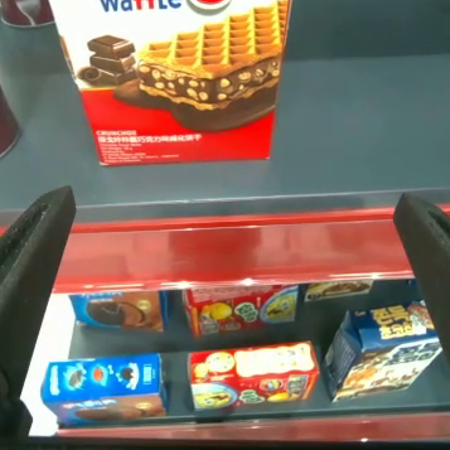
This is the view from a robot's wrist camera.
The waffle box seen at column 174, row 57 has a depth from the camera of 19 cm.
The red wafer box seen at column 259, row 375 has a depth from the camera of 46 cm.
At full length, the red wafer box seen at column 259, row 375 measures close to 15 cm.
